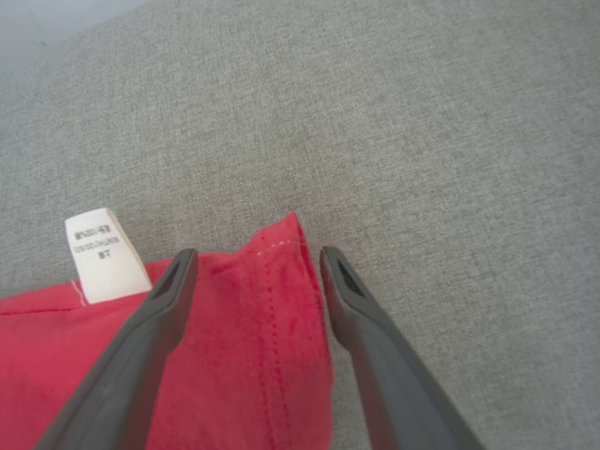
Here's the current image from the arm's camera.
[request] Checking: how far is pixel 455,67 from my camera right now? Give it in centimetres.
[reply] ~14.0 cm
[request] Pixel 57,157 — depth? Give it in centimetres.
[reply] ~14.8 cm
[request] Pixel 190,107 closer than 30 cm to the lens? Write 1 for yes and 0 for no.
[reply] 1
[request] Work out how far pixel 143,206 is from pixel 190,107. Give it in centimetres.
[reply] ~5.4 cm
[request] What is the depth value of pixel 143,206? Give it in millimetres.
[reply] ~133 mm
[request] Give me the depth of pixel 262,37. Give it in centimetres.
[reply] ~15.8 cm
